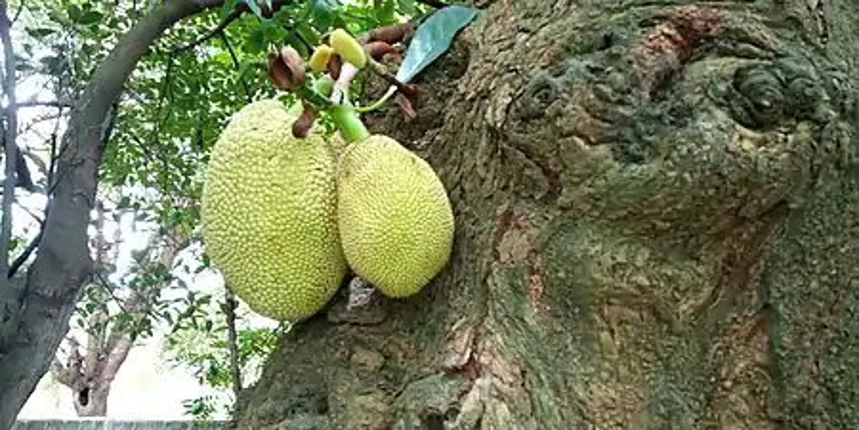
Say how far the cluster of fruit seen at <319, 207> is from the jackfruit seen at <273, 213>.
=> 0.07 meters.
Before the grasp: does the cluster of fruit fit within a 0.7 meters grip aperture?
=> Yep.
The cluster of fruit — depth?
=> 2.32 meters.
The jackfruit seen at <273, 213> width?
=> 0.20 meters.
